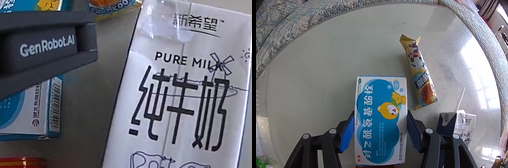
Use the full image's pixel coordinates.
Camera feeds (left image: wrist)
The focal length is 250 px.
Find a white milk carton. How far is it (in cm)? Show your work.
Pixel: (178, 129)
Endpoints: (107, 135), (238, 164)
Span in the image = sqrt((238 - 107)^2 + (164 - 135)^2) = 134 px
Physical span ≈ 5.1 cm
Distance = focal length * physical span / span in the image = 250 * 5.1 / 134 = 9.5 cm
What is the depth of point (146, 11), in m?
0.10
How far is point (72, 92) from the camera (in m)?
0.14
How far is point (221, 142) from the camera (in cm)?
9.1
